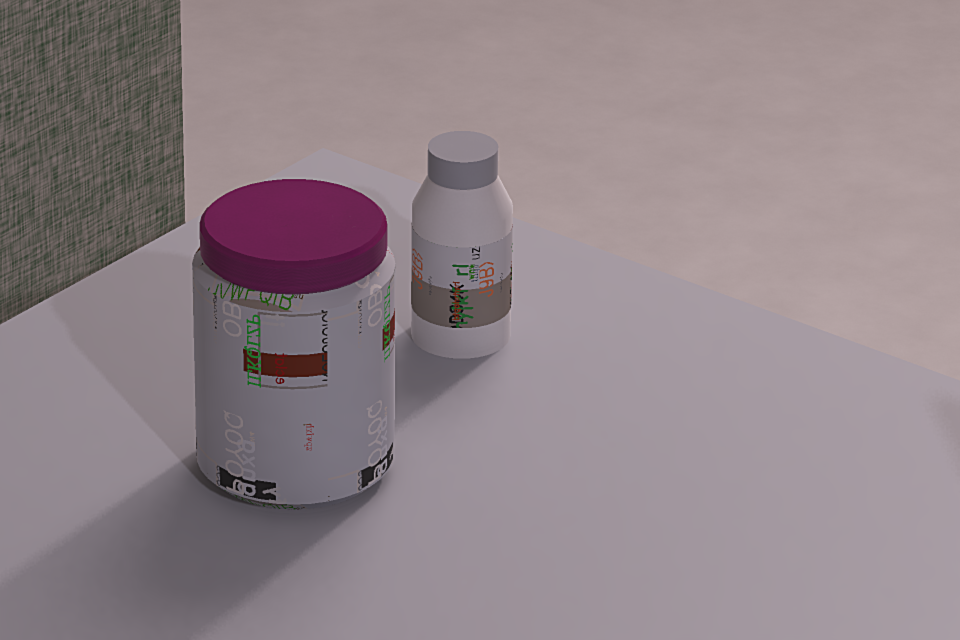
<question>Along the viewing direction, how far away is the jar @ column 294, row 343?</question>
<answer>That's 5.6 feet.</answer>
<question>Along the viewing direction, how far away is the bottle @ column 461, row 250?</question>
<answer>That's 6.0 feet.</answer>
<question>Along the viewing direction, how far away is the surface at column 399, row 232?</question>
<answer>That's 6.4 feet.</answer>
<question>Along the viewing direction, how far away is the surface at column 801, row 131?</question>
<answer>That's 12.4 feet.</answer>
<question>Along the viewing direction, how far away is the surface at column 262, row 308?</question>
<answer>That's 5.6 feet.</answer>
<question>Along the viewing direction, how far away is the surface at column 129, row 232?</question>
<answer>That's 6.9 feet.</answer>
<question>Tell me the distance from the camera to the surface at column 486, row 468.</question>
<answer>About 5.8 feet.</answer>
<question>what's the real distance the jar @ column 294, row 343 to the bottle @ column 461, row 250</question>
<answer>Around 0.5 feet.</answer>
